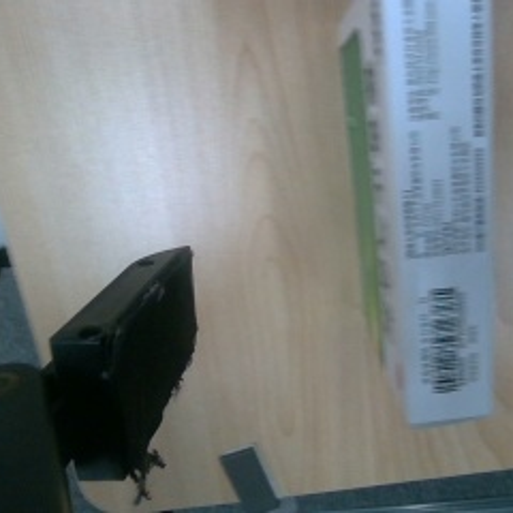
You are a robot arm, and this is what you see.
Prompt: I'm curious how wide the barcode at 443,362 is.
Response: ~0.4 in

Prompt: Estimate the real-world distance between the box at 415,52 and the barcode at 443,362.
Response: ~3.6 in

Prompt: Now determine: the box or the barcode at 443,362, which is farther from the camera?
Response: the barcode

